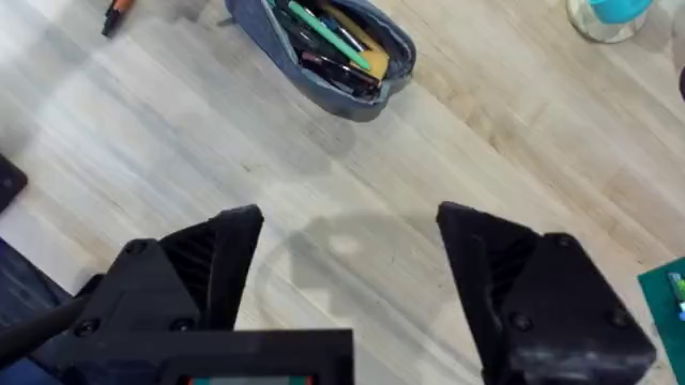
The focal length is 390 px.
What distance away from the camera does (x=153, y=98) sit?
17.97 inches

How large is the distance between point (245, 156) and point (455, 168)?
0.819 ft

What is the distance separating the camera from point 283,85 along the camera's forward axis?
464 mm

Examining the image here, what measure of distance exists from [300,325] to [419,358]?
0.478ft

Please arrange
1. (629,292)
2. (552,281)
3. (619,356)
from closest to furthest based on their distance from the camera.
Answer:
(619,356)
(552,281)
(629,292)

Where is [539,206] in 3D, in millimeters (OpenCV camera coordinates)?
(233, 24, 473)

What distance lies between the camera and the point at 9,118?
44.8 centimetres

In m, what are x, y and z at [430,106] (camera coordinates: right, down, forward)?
(0.100, -0.097, 0.471)

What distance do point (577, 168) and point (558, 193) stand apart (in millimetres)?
39

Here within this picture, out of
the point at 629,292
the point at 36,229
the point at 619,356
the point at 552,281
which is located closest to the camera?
the point at 619,356

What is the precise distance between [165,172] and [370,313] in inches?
11.48

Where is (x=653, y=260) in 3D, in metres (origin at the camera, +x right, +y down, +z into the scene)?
(0.375, 0.090, 0.478)

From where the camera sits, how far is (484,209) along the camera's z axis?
471 mm

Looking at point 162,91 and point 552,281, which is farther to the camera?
point 162,91

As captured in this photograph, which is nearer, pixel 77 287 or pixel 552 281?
pixel 552 281

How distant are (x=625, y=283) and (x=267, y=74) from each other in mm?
502

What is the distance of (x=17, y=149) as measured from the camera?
448 mm

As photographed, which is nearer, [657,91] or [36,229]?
[36,229]

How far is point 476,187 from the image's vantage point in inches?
18.53

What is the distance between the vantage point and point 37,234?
0.446 meters

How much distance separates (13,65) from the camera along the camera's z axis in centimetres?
45.0

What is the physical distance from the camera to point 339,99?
433mm

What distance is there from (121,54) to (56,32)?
0.078 m
